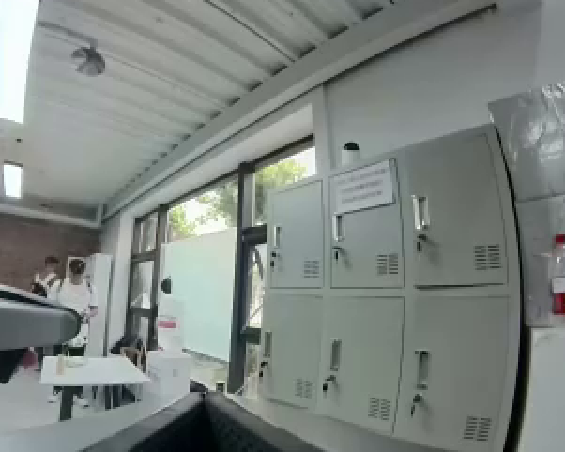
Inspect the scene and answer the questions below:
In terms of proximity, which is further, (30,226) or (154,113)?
(30,226)

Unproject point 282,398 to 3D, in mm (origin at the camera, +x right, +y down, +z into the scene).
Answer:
(27, 668, 1005)

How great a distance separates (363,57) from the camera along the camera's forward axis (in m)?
1.616

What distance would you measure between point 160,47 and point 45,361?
2.443 metres

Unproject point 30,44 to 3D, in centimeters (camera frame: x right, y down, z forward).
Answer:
(-118.8, -98.8, 95.5)

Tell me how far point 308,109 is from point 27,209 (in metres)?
4.461

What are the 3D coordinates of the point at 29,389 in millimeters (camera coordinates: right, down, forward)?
(-2802, 1875, 2071)

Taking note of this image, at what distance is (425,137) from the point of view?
135.2 cm

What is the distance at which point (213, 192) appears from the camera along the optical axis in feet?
9.881

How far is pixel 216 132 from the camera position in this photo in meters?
2.359

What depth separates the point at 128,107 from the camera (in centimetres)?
215.6

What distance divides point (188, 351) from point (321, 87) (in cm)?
276.2

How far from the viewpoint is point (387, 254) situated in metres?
0.927

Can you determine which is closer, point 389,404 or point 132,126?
point 389,404

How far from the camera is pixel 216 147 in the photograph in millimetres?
2514

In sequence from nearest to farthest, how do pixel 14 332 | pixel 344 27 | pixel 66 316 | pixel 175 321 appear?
1. pixel 14 332
2. pixel 66 316
3. pixel 344 27
4. pixel 175 321

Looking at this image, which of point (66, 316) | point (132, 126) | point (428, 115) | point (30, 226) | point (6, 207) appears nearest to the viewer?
point (66, 316)

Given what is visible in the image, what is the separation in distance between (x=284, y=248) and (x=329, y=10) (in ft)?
4.697

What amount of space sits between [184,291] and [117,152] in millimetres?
1797

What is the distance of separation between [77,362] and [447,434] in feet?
7.541

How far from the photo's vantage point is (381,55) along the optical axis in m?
1.601

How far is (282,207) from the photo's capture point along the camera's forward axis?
126.3 cm

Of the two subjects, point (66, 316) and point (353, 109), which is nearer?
point (66, 316)
